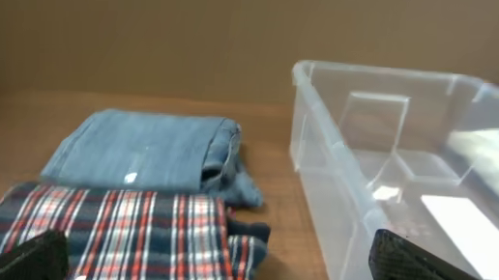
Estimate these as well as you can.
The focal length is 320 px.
Input: If this photo were rotated 180 degrees, would the plaid shirt at column 155, row 257 end up right of centre?
Output: Yes.
Input: If the gripper must move away from the denim at column 131, row 151, should it shift right or left in this view?
Output: Right.
Input: Dragging the plaid shirt at column 155, row 257 to the left in the image: toward the centre or away from the centre?
Output: Away from the centre.
